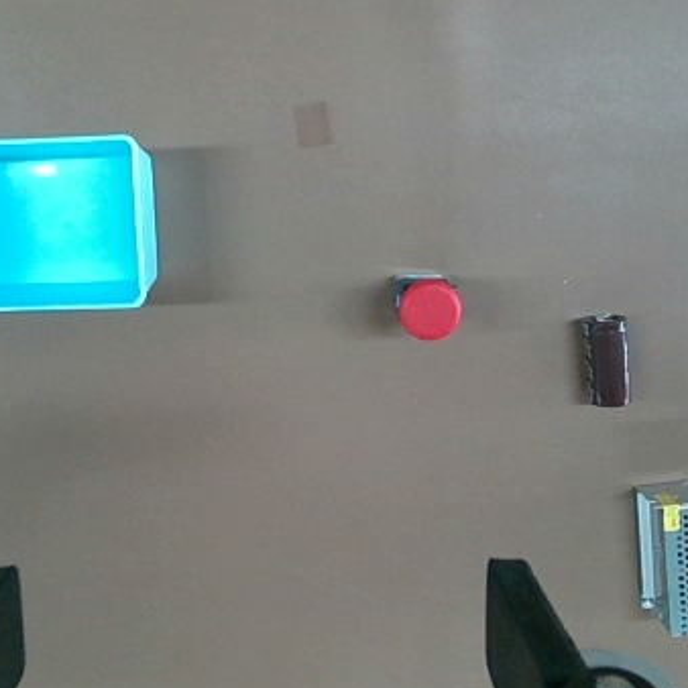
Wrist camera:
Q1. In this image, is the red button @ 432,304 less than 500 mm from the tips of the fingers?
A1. yes

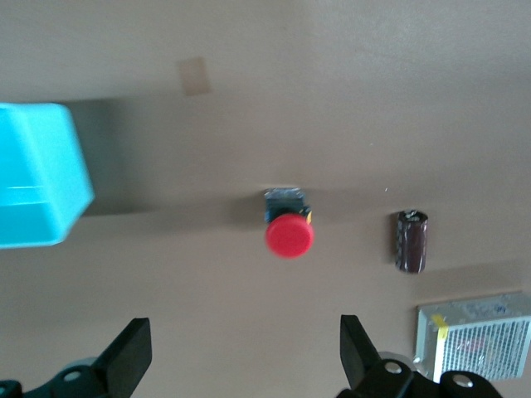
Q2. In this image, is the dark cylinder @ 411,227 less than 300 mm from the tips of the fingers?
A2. yes

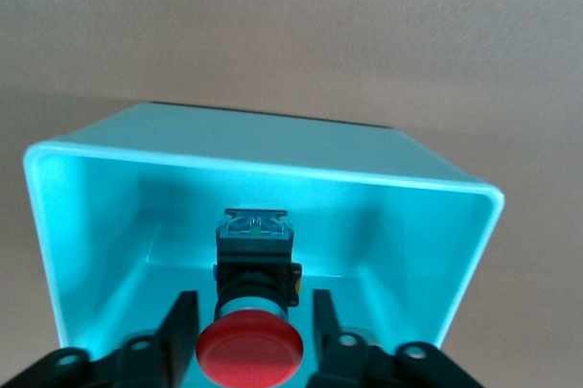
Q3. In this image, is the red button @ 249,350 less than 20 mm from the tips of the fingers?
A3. no

